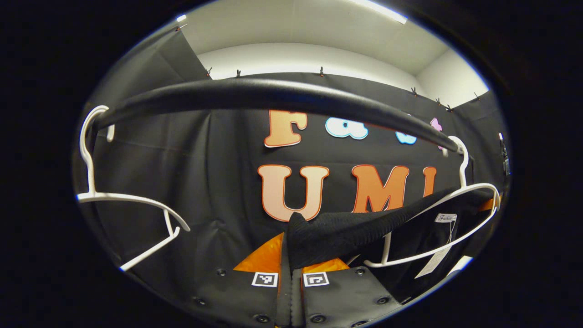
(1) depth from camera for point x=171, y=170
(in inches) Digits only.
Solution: 16.9
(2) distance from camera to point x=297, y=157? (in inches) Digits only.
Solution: 26.3
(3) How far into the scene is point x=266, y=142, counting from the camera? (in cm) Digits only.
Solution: 69.5
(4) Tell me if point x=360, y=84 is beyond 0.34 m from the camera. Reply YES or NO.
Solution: YES
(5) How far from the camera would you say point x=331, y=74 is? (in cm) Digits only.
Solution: 77.6
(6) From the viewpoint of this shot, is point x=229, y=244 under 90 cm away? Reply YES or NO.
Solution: YES
